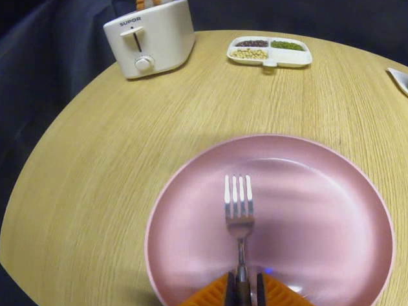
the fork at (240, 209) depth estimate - 177 mm.
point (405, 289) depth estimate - 86 mm.
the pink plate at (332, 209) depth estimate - 158 mm.
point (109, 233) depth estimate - 197 mm.
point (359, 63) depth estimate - 338 mm.
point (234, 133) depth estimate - 246 mm.
